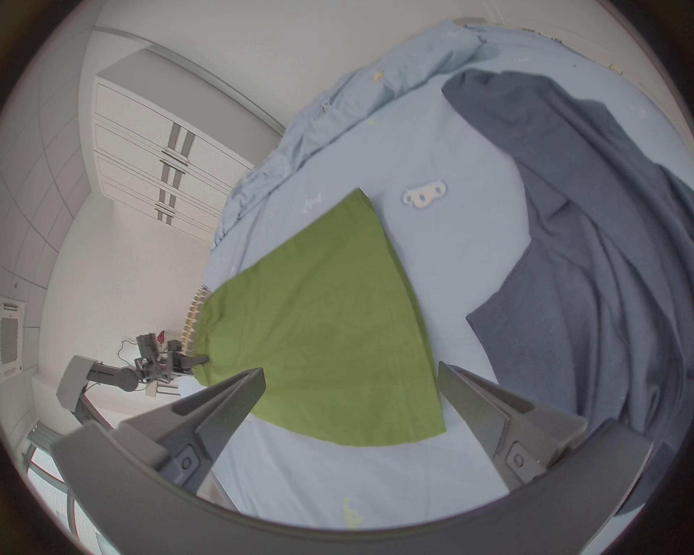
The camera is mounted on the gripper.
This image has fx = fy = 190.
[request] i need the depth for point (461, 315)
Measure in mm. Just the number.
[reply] 131
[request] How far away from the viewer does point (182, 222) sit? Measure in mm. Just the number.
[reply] 1669
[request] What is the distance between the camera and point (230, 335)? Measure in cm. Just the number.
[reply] 32.8
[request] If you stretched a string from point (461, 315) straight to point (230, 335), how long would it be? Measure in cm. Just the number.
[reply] 38.5
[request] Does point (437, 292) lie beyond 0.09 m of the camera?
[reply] yep
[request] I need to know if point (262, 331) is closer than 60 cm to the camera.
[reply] yep
